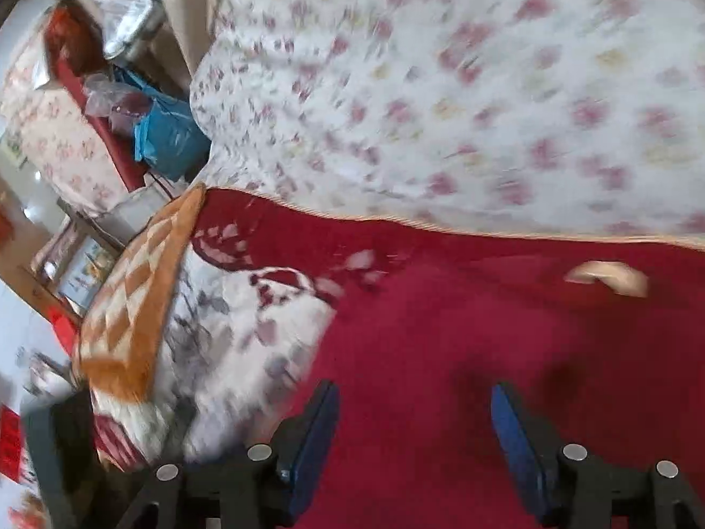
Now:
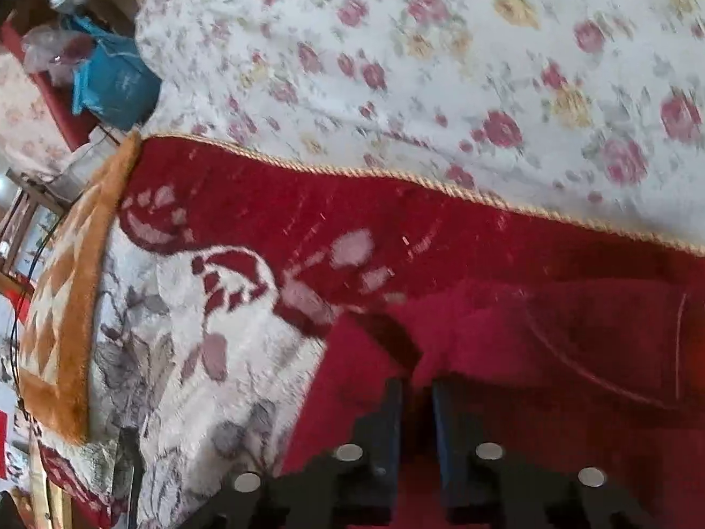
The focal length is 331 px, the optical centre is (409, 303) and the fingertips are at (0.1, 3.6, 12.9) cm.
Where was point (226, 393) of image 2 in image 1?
[275, 350]
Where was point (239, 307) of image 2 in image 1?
[286, 302]
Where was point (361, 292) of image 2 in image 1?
[366, 282]
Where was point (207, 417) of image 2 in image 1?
[258, 369]
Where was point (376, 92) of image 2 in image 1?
[373, 166]
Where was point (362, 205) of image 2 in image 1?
[365, 236]
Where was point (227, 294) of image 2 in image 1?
[276, 297]
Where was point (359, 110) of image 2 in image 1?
[363, 178]
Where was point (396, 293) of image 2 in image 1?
[384, 281]
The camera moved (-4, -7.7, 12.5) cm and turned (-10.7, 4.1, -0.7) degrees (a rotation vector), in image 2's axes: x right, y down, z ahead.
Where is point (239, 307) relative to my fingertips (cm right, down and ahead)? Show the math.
Same point in image 1: (286, 302)
Lens distortion: significant, but it mostly cancels in the depth
With the camera's turn undone = (286, 302) rotated by (10.7, -4.1, 0.7) degrees = (256, 237)
Shift in y = 237 - 307 = -70 px
Pixels from centre = 237 - 303 = -66 px
Depth = (focal length × move down - pixels from centre × move ahead) / shift = (331 × (-7.7) - (-66) × 12.5) / (-70) = (-2548.7 - (-825)) / (-70) = -1723.7 / (-70) = 24.6 cm
Right of the camera ≈ -13.9 cm
Down from the camera ≈ 0.3 cm
From the fingertips = (right, down, depth) - fingertips = (-13.9, 0.3, 24.6) - (0.1, 3.6, 12.9) = (-14.0, -3.3, 11.7) cm
Would closing now pinch that exact spot? no
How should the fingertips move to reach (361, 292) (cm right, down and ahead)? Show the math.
Same point in image 1: (366, 282)
Lens distortion: small
With the camera's turn undone = (366, 282) rotated by (10.7, -4.1, 0.7) degrees = (341, 217)
Shift in y = 217 - 292 = -75 px
Pixels from centre = 217 - 303 = -86 px
Depth = (focal length × move down - pixels from centre × move ahead) / shift = (331 × (-7.7) - (-86) × 12.5) / (-75) = (-2548.7 - (-1075)) / (-75) = -1473.7 / (-75) = 19.6 cm
Right of the camera = (x - centre x) × depth / focal length = (361 - 409) × 19.6 / 331 = -2.8 cm
Down from the camera = (y - centre y) × depth / focal length = (292 - 303) × 19.6 / 331 = -0.7 cm
From the fingertips = (right, down, depth) - fingertips = (-2.8, -0.7, 19.6) - (0.1, 3.6, 12.9) = (-2.9, -4.3, 6.7) cm
Would closing now pinch that exact spot? no
